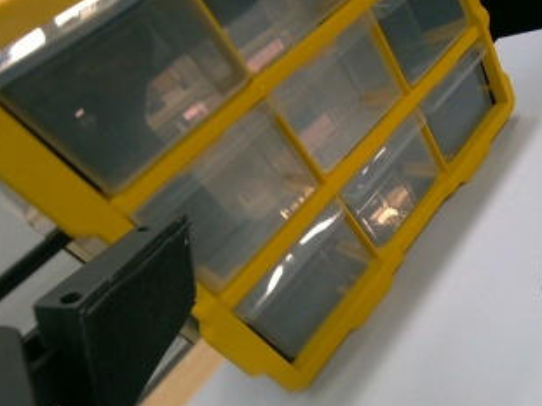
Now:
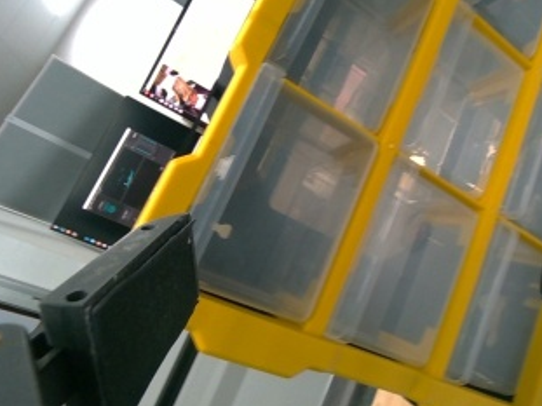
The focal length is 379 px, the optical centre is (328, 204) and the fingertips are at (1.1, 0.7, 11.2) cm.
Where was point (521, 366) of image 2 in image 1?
[309, 339]
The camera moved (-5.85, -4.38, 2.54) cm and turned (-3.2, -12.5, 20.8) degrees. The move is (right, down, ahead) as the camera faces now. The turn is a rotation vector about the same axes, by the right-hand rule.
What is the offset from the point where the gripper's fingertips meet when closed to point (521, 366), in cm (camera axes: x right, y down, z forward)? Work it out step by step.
In image 1: (309, 339)
Lens distortion: small
Without the rotation = (309, 339) rotated by (3.2, 12.5, -20.8) degrees = (436, 302)
Shift in x = 436 - 521 = -85 px
Pixels from centre = 436 - 328 = 108 px
Depth = (focal length · move right - pixels from centre · move ahead) / shift = (379 · (-5.85) - 108 · 2.54) / (-85) = (-2217.15 - 274.32) / (-85) = -2491.47 / (-85) = 29.3 cm
Right of the camera ≈ 15.1 cm
Down from the camera ≈ 12.7 cm
From the fingertips = (right, down, depth) - fingertips = (15.1, 12.7, 29.3) - (1.1, 0.7, 11.2) = (14.0, 12.0, 18.1) cm
Between the fingers? no
